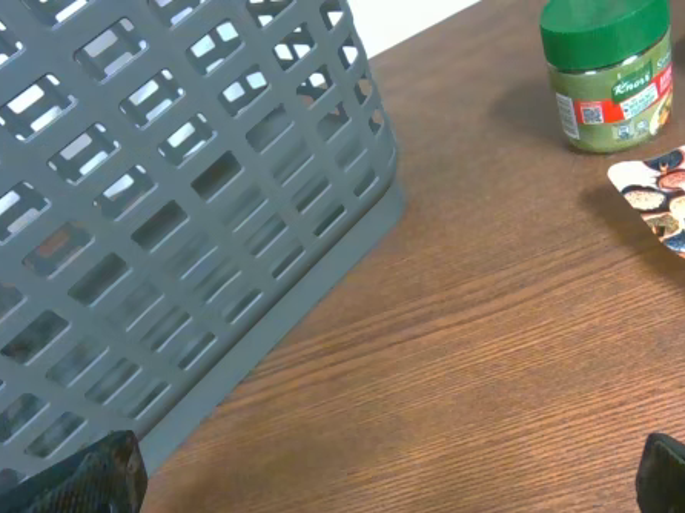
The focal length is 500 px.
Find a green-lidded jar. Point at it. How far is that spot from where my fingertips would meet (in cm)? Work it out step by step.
Where the fingertips would meet: at (390, 458), depth ≈ 9.5 cm
Green-lidded jar: at (605, 37), depth ≈ 25.6 cm
Forward = object depth - fingertip depth = 25.6 - 9.5 = 16.1 cm
Right of the fingertips ≈ 11.1 cm
Down from the fingertips ≈ -15.8 cm
Total distance = √(forward² + right² + down²) = √(16.1² + 11.1² + (-15.8)²) = 25.1 cm
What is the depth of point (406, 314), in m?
0.302
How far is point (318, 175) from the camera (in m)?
0.295
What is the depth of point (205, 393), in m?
0.310
